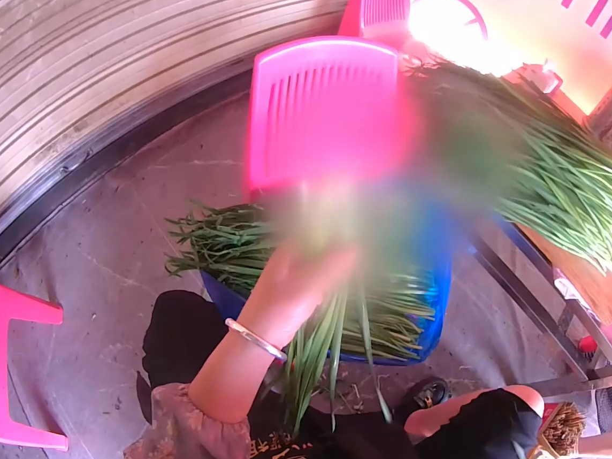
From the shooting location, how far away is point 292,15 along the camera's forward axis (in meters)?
1.128

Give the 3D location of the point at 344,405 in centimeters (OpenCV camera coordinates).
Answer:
(9.3, 45.7, 76.9)

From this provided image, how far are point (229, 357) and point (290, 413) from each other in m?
0.218

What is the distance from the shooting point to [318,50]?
0.487m

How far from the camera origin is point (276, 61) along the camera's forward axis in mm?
472

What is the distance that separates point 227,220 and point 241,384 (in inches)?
15.56

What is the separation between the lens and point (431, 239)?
0.587 meters

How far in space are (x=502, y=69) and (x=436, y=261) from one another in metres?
0.896

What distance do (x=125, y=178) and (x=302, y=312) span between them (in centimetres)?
102.5

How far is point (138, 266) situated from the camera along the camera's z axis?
92.3cm

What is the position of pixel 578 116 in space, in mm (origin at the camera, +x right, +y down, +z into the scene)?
(878, -393, 755)

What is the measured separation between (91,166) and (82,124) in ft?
0.562

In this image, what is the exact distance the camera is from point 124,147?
1.015 m

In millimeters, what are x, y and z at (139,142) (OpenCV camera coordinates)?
(-606, -315, 1054)

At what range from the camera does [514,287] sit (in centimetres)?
61.4

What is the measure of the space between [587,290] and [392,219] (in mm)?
404

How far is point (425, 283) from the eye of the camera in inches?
23.61

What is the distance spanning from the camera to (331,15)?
118.6cm
